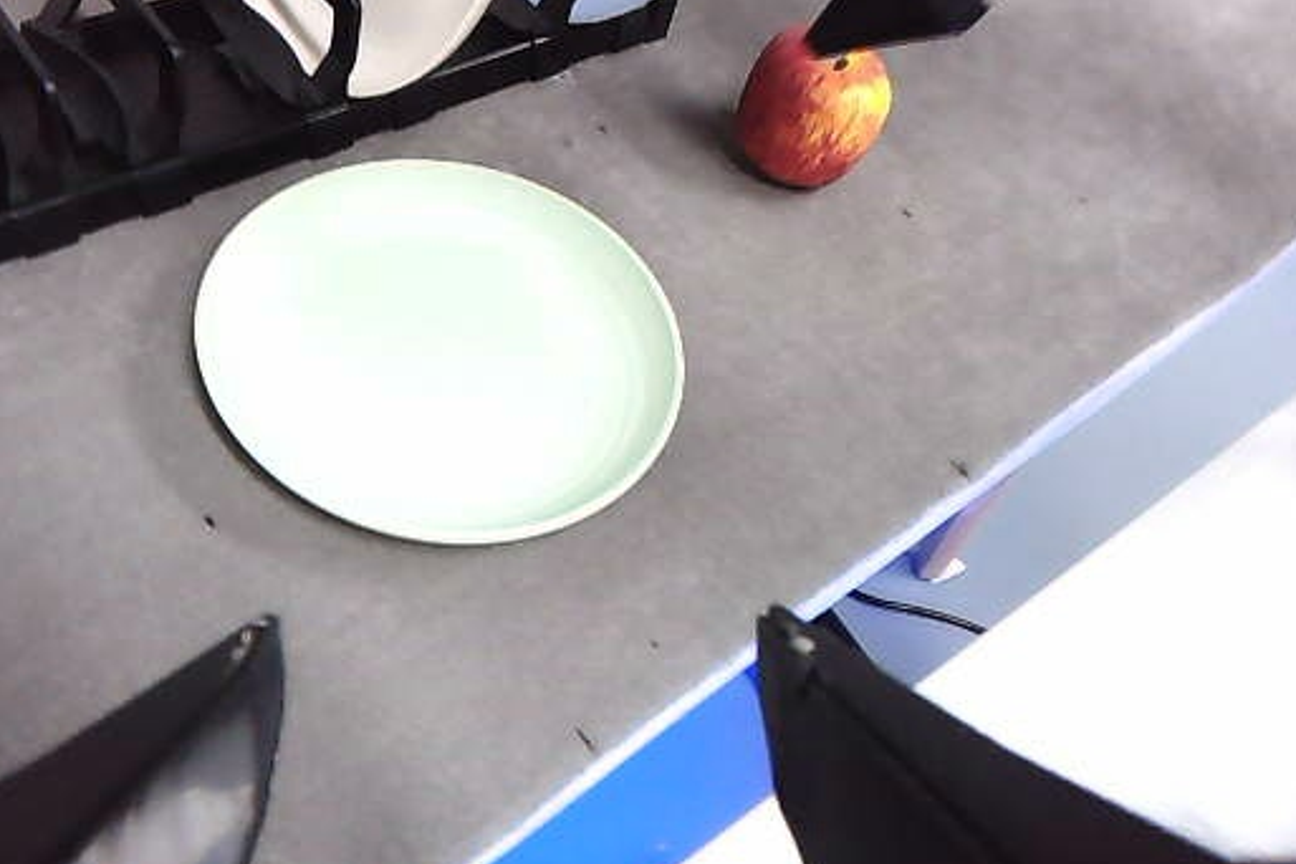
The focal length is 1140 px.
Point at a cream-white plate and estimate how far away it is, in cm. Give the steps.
Location: (438, 347)
Edges: (195, 352), (680, 352)
Apparent size = 680 - 195 = 485 px
Physical size ≈ 20.0 cm
Depth = focal length · physical size / apparent size = 1140 · 20.0 / 485 = 47.0 cm
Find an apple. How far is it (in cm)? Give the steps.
Location: (809, 120)
Edges: (746, 88), (877, 135)
Apparent size = √((877 - 746)² + (135 - 88)²) = 139 px
Physical size ≈ 6.9 cm
Depth = focal length · physical size / apparent size = 1140 · 6.9 / 139 = 56.6 cm
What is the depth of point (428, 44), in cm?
51.6
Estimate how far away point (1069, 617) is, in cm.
48.1
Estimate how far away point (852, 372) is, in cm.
53.3
